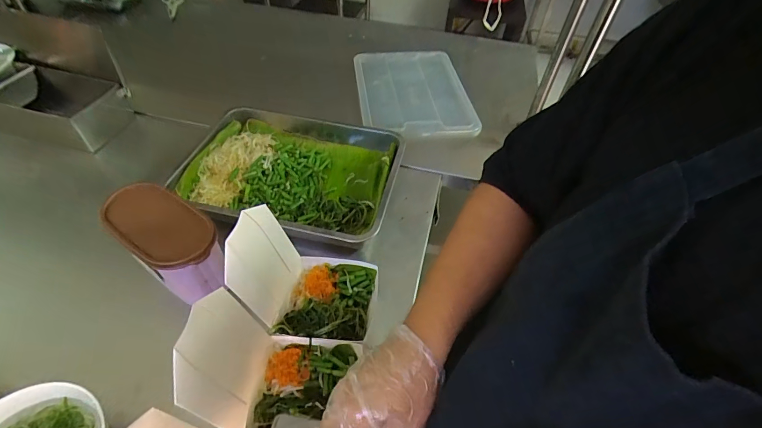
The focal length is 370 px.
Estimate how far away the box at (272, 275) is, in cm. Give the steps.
Endpoints: (226, 239), (291, 308)
Physical size ≈ 12.6 cm
Size in the image = √((291 - 226)² + (308 - 239)²) = 95 px
Depth = focal length × physical size / size in the image = 370 × 12.6 / 95 = 49.1 cm
